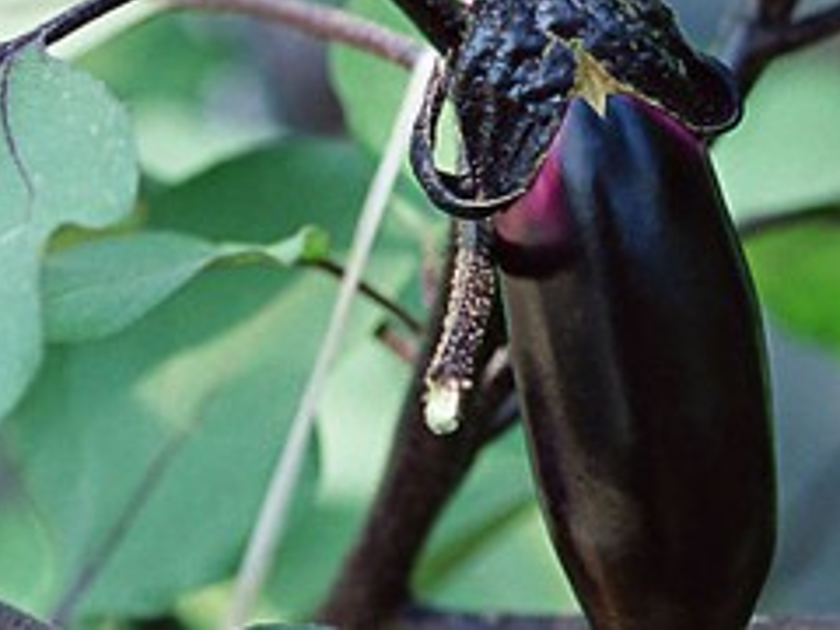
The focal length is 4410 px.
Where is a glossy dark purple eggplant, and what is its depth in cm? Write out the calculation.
Position in the image: (642, 376)
Edge pixels: (607, 103), (677, 628)
Apparent size = sqrt((677 - 607)^2 + (628 - 103)^2) = 530 px
Actual size ≈ 5.7 cm
Depth = focal length * actual size / apparent size = 4410 * 5.7 / 530 = 47.4 cm
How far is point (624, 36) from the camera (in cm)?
47.5
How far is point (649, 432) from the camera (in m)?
0.47
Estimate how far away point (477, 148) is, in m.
0.48
